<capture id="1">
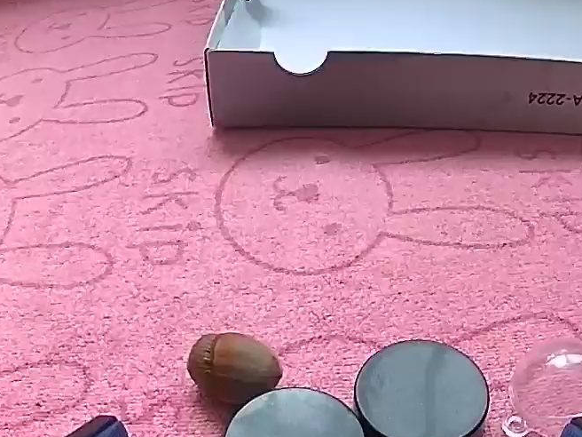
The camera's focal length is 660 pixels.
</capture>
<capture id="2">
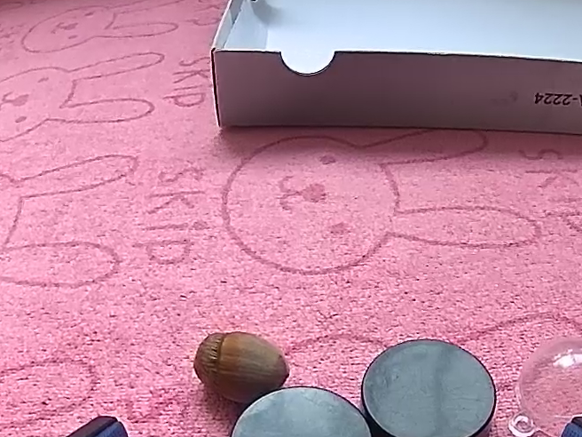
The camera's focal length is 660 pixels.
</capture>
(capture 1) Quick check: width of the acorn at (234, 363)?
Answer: Width-wise, the acorn at (234, 363) comes in at 0.8 inches.
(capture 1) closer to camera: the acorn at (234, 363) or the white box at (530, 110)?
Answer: Of the acorn at (234, 363) and the white box at (530, 110), the camera is closer to the acorn.
